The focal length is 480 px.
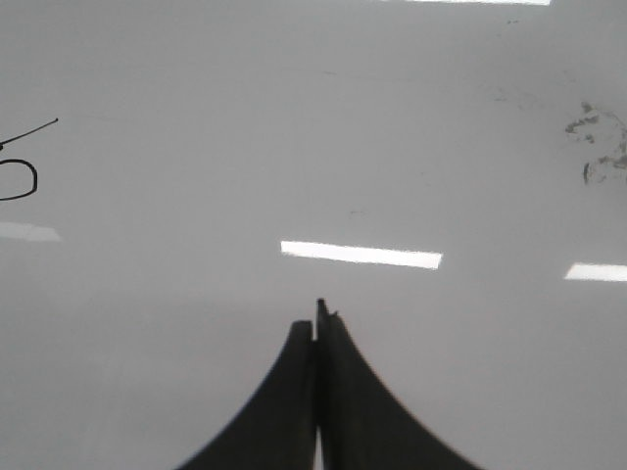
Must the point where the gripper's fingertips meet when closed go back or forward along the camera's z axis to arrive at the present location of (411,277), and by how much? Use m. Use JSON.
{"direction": "forward", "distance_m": 0.210}

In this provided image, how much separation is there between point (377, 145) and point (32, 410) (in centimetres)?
29.2

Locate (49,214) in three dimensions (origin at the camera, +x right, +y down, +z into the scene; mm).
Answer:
(-180, -6, 336)

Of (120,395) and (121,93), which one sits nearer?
(120,395)

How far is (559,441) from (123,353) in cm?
29.0

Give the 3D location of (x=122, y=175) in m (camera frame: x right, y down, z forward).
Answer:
(-0.131, -0.033, 0.338)

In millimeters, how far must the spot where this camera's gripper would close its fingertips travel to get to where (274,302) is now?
214

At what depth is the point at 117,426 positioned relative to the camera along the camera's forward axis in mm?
320

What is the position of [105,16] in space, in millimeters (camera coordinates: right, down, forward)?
(-148, -150, 351)

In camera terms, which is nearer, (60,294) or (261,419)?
(261,419)

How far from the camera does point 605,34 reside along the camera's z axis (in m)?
0.344

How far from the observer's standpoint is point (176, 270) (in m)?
0.331

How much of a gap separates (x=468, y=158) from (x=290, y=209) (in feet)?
0.422

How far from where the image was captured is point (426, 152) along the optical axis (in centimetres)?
33.7

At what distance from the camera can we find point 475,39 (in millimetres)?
346

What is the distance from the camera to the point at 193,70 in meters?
0.346

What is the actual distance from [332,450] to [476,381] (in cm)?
28.3

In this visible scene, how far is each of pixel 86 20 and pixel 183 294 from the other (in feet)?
0.689

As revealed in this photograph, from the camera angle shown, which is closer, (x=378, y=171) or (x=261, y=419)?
(x=261, y=419)

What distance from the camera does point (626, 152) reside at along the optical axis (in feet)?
1.097

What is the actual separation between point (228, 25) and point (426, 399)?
0.960 ft

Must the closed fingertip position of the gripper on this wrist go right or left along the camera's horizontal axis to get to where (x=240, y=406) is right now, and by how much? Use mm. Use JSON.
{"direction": "left", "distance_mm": 49}

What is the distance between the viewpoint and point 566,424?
314 mm

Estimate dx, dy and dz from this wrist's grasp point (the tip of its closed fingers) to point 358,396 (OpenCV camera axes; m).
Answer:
(0.005, -0.004, -0.037)

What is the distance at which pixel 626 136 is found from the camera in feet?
1.102
